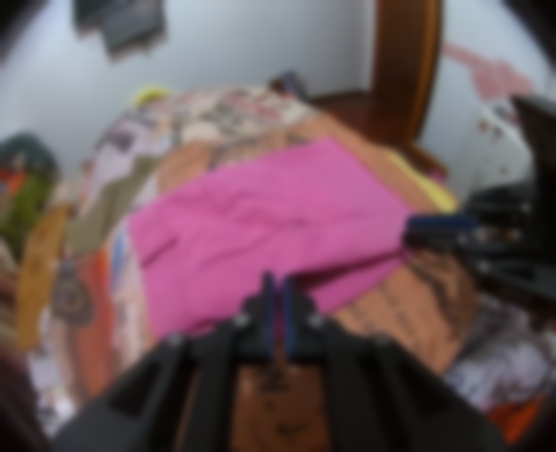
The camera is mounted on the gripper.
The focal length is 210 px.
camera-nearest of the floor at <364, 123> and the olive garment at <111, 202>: the olive garment
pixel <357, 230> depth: 0.17 m
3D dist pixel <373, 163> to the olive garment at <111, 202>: 0.56 m
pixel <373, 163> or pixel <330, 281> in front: pixel <330, 281>
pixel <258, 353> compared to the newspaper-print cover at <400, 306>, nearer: pixel <258, 353>
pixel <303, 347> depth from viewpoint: 0.07 m
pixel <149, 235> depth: 0.18 m
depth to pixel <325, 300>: 0.13 m
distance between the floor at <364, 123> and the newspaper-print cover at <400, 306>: 1.83 m
